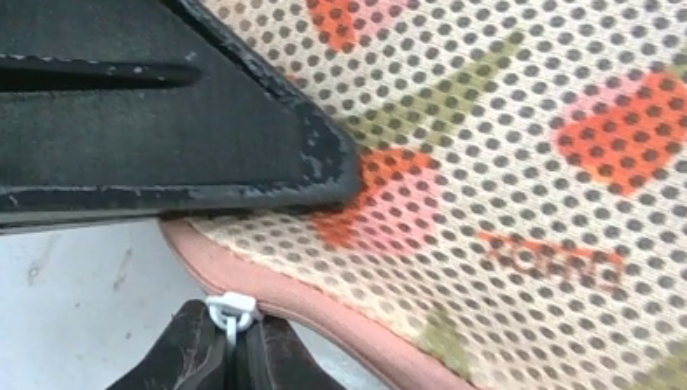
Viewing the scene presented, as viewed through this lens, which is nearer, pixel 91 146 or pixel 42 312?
pixel 91 146

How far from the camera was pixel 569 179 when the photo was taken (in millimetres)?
132

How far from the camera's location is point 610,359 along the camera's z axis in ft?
0.410

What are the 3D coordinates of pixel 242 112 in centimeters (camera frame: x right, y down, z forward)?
(-1.8, -1.5, 13.5)

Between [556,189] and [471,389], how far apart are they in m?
0.036

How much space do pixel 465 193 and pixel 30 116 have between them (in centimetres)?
7.6

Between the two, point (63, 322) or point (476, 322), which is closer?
point (476, 322)

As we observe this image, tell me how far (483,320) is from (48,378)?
0.531 feet

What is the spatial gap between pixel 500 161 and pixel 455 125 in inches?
0.41

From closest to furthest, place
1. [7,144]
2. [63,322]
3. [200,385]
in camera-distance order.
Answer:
[200,385]
[7,144]
[63,322]

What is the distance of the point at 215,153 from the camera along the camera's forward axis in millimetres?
133

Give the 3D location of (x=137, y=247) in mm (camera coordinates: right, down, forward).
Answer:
(-66, 17, 236)

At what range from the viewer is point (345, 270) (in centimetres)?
13.2

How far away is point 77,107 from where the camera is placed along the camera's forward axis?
0.414ft

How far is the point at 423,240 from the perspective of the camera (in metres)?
0.136

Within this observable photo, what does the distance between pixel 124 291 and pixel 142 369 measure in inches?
5.47

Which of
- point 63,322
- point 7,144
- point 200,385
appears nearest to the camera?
point 200,385

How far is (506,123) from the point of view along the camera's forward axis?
5.40 inches

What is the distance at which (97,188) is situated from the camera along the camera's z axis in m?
0.120

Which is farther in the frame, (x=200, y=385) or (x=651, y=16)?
(x=651, y=16)

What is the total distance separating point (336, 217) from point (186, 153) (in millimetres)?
30

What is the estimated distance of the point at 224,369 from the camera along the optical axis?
116 mm

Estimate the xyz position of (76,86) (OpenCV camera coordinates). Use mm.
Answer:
(-46, -19, 126)
